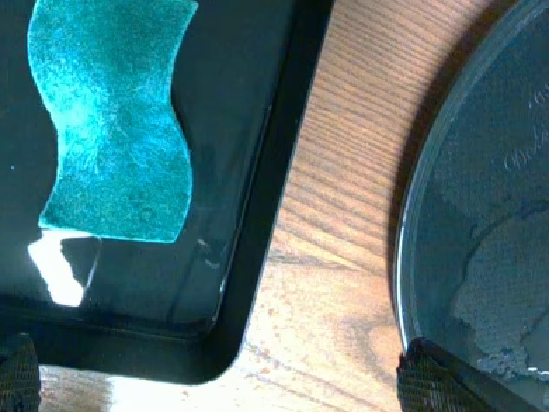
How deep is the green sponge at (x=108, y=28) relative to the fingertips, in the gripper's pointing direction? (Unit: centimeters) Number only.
14.1
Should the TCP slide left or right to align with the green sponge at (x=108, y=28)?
left
